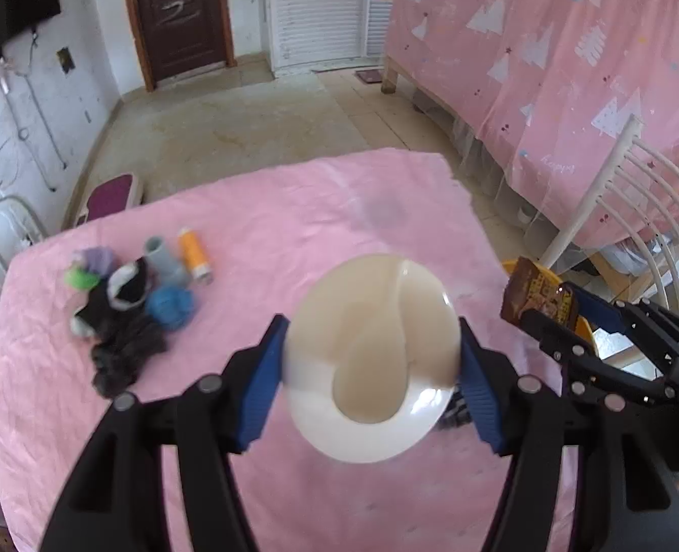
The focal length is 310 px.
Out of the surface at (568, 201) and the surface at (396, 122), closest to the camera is the surface at (568, 201).
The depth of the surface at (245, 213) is 27 cm.
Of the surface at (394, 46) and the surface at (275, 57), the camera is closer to the surface at (394, 46).
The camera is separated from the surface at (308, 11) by 169 cm.
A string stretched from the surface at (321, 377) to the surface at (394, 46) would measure 206 cm.
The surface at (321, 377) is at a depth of 9 cm.
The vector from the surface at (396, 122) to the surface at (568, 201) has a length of 115 cm.
